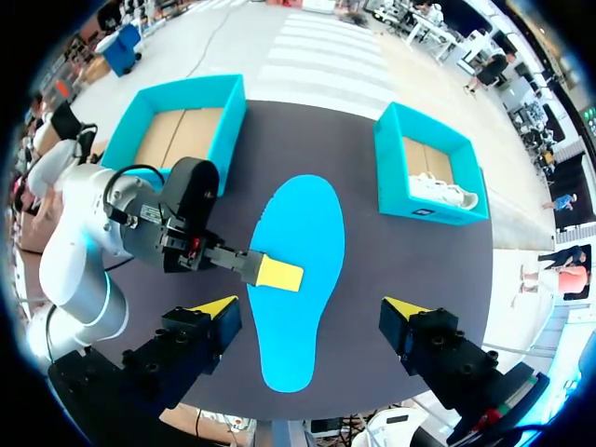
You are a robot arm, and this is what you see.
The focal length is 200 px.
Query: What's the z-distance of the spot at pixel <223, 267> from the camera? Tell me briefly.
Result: Somewhere near 422 millimetres.
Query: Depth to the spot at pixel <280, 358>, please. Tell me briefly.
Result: Close to 172 millimetres.
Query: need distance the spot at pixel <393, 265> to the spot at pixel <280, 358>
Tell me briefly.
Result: Approximately 416 millimetres.
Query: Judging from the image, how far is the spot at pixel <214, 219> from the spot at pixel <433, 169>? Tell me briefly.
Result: Best guess: 709 millimetres.
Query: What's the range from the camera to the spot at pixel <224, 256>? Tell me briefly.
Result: Roughly 143 millimetres from the viewpoint.
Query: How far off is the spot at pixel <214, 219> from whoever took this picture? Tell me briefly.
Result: It's roughly 435 millimetres from the lens.
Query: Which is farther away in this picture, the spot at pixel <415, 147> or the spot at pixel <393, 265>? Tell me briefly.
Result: The spot at pixel <415, 147> is farther.
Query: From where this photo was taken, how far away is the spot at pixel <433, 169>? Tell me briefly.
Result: 577 millimetres from the camera.
